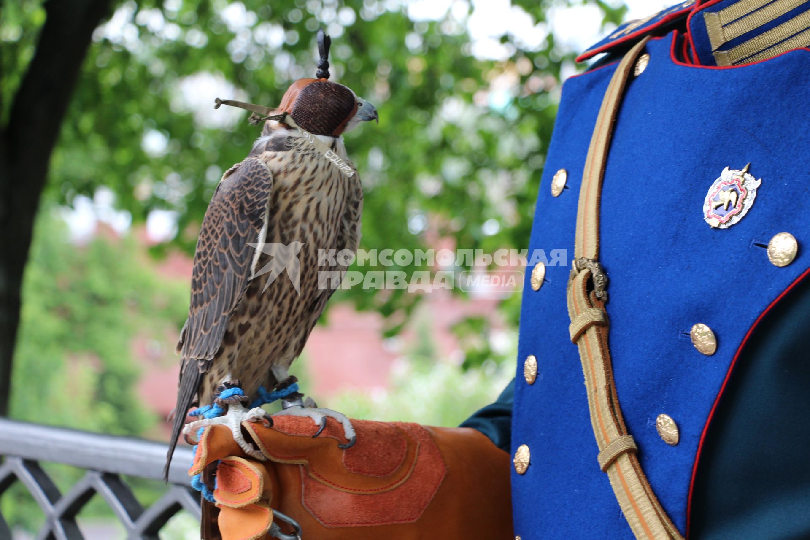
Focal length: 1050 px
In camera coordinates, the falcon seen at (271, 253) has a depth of 80.9 cm.
